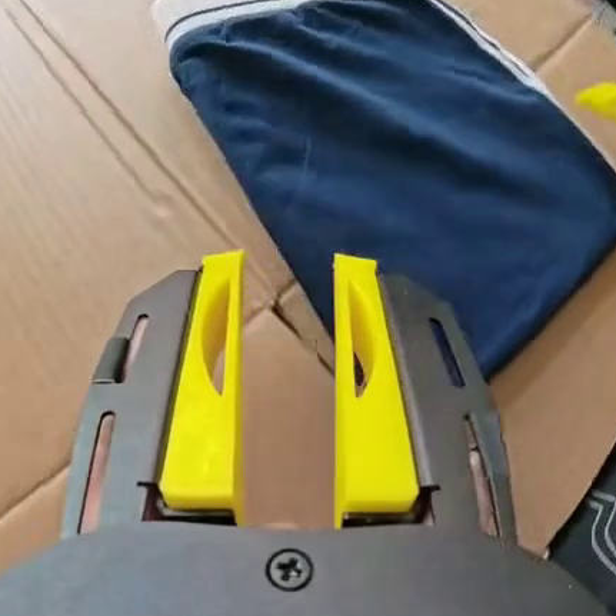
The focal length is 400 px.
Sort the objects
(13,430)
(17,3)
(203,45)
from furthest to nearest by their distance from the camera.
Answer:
(17,3) > (203,45) > (13,430)

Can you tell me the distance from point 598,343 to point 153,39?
1.797 feet

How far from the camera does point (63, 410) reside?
0.245 metres

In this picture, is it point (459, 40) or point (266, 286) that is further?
point (459, 40)

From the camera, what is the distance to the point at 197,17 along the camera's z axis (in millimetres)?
285

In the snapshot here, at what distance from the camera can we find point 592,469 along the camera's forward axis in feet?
1.013

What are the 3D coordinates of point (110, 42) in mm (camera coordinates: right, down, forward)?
(-209, -279, 335)

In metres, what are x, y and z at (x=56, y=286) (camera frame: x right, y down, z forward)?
(-0.187, -0.012, 0.265)

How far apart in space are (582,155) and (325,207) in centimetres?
28.2

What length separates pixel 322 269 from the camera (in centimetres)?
27.9

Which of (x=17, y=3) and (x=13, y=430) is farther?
(x=17, y=3)

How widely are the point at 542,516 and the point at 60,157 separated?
52.4 cm

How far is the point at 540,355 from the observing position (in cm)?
33.0

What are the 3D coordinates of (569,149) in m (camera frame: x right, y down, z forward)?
(0.266, -0.150, 0.337)

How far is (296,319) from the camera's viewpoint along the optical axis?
0.289m

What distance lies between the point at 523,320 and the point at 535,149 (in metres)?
0.172

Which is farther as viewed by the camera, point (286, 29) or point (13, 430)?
point (286, 29)

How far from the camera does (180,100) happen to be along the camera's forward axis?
32.5cm

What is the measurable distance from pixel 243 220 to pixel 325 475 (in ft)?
0.637

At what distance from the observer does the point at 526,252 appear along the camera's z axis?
1.017 feet

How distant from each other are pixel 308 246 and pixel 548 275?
0.205 m

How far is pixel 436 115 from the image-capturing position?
1.068ft

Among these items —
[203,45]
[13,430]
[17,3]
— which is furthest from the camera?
[17,3]
